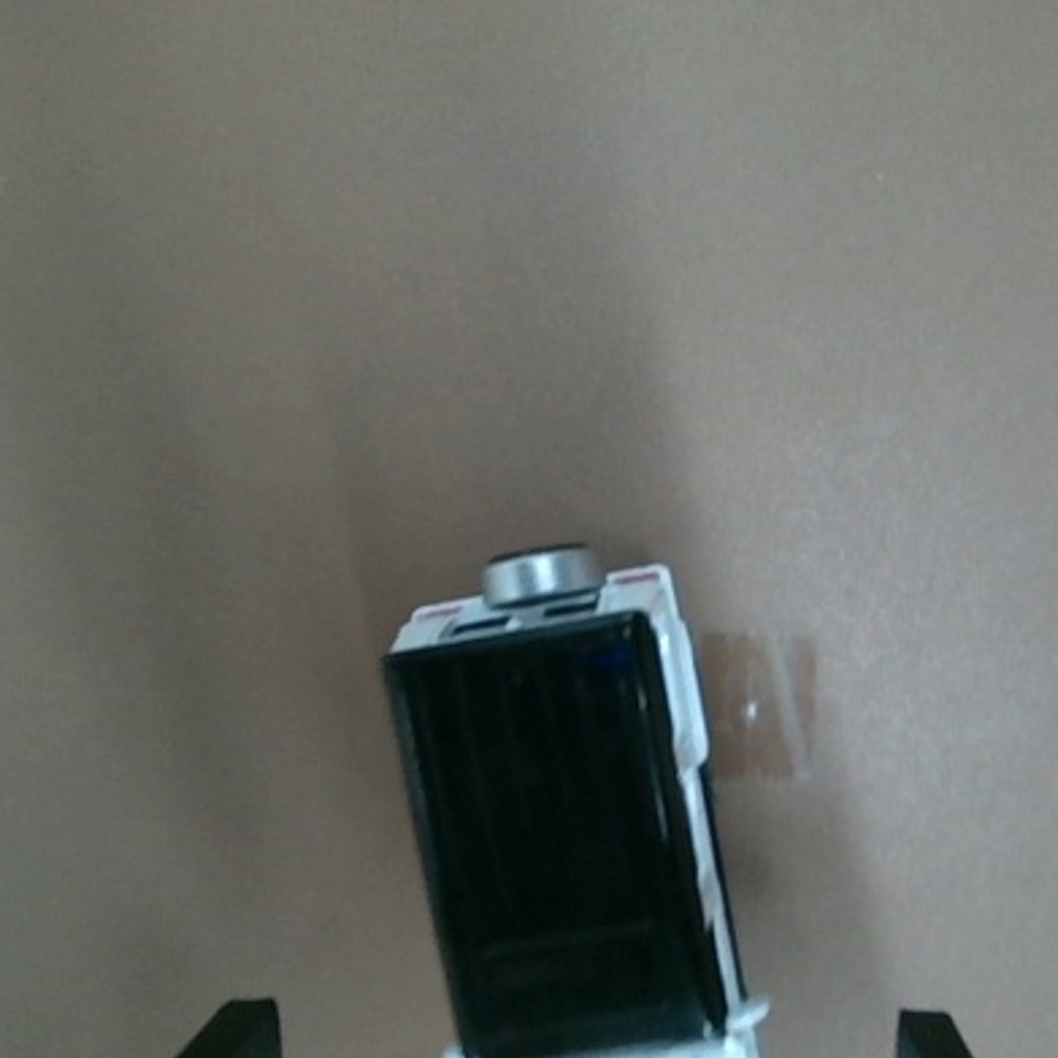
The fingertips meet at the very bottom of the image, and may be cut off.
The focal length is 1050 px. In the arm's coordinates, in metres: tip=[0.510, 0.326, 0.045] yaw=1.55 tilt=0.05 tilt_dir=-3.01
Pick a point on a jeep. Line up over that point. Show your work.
Jeep: pixel (577, 891)
Spot straight below the gripper: (600, 1020)
Error right in the image ≈ -0.002 m
Error up in the image ≈ 0.022 m
Image right, in the arm's axes = (cos(yaw), sin(yaw)) = (cos(1.55), sin(1.55)) = (0.021, 1.000)
Image up, in the arm's axes = (-sin(yaw), cos(yaw)) = (-1.000, 0.021)
Move = error right × image right + error up × image up = -0.002 × (0.021, 1.000) + 0.022 × (-1.000, 0.021) = (-0.022, -0.002) m
Target = tip + move = (0.510, 0.326) + (-0.022, -0.002) = (0.488, 0.324) m
Length of the move = √((-0.022)² + (-0.002)²) = 0.022 m
Lined up to begin with (within 0.02 m)? 0.022 ≥ 0.02, so no
